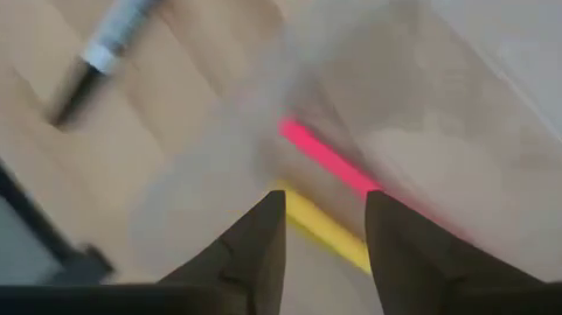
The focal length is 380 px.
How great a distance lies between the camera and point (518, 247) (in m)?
0.179

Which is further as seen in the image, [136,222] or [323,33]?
[136,222]

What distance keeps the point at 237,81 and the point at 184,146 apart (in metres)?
0.049

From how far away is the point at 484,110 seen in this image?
0.161 metres

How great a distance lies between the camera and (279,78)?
7.06 inches

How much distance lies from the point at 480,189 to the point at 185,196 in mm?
154

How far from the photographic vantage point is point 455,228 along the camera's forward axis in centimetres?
18.3

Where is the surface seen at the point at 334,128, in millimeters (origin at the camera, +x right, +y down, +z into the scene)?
(26, -14, 181)

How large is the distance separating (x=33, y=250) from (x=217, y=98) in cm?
17.9

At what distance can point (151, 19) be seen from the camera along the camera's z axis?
18.5 centimetres

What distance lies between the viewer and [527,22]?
14.6cm

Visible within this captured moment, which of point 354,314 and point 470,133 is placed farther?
point 354,314

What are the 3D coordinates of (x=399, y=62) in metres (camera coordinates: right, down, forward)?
(0.052, -0.042, 0.163)

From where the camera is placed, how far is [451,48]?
15.6 cm

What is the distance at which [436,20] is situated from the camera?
0.154m

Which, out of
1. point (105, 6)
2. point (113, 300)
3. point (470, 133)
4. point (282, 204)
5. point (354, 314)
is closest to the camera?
point (113, 300)

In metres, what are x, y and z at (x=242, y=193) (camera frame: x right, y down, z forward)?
(-0.021, 0.019, 0.207)

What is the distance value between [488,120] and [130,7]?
175 mm

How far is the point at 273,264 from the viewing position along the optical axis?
0.246 feet

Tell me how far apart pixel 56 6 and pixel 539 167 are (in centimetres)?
24.7

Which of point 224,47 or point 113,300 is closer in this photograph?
point 113,300

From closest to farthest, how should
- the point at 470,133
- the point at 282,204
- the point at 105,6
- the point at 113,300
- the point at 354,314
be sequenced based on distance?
the point at 113,300
the point at 282,204
the point at 470,133
the point at 105,6
the point at 354,314

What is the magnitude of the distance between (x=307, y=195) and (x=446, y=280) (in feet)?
0.443
